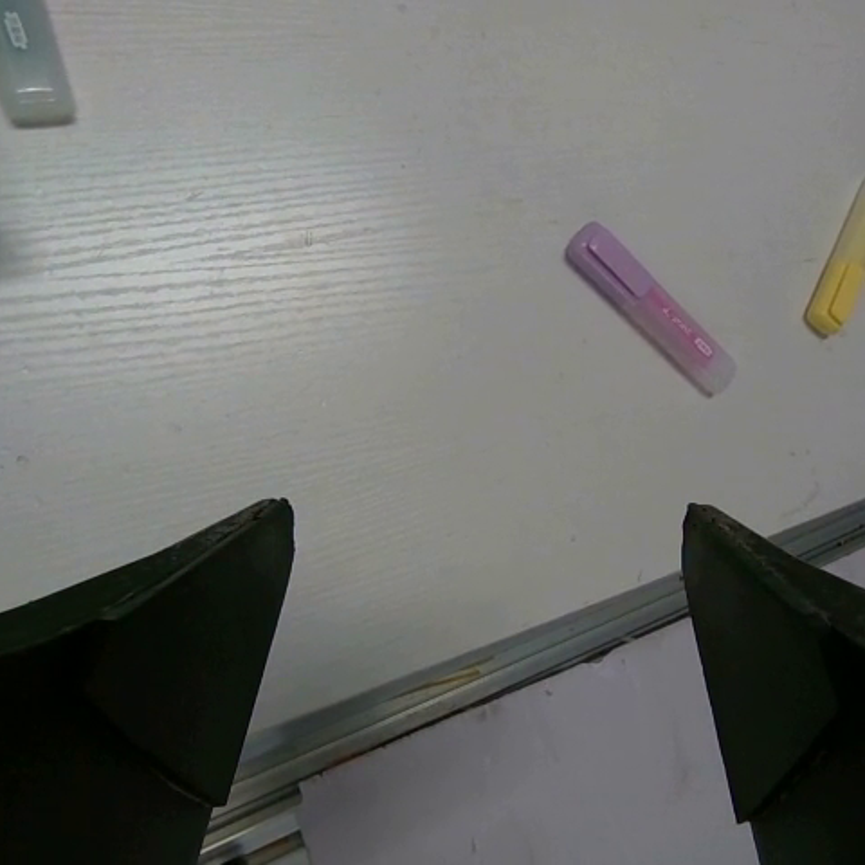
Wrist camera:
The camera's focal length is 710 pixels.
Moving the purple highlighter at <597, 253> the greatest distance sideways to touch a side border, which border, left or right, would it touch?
left
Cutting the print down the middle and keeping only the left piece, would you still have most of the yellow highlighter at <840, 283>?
no
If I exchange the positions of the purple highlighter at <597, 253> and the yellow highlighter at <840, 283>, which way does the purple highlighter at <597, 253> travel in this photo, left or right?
right
